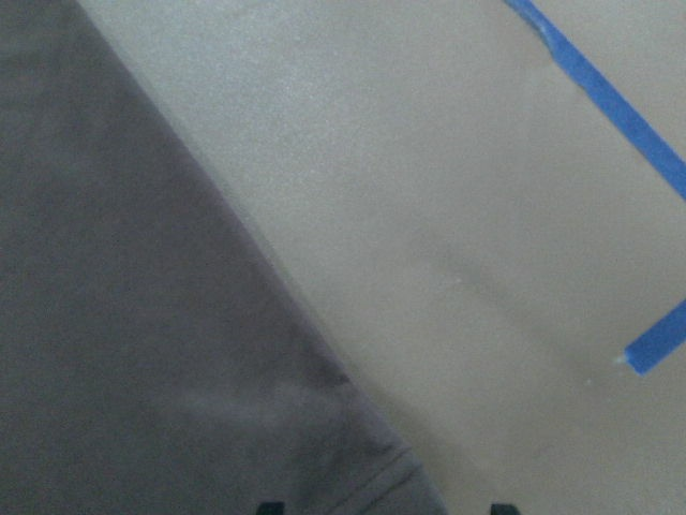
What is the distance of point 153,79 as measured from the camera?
0.201 meters

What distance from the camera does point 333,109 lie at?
0.636 feet

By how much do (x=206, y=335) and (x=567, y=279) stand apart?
129 mm

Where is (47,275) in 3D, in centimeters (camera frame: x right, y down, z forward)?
(-11.0, 0.7, 18.4)

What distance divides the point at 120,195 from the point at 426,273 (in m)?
0.119

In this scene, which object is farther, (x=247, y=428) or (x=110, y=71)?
(x=110, y=71)

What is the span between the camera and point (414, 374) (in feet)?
0.558

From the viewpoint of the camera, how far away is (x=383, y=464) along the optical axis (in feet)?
0.538

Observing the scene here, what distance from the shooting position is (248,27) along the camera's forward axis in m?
0.204

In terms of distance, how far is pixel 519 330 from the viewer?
0.564 ft

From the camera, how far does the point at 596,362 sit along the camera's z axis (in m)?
0.168

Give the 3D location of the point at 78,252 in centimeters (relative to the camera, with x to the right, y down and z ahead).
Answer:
(-9.9, -0.1, 18.5)

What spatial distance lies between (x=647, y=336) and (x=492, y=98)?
10.3 centimetres

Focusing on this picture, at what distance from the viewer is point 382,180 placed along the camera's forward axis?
0.612 ft

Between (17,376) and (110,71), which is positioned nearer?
(17,376)

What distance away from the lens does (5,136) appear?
0.198 metres

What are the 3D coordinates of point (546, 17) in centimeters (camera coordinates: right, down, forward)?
(8.1, -9.6, 19.9)

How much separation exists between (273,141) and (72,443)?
0.129 metres

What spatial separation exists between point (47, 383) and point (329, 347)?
101mm

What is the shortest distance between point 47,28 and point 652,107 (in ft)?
0.808

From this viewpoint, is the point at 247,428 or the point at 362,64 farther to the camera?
the point at 362,64
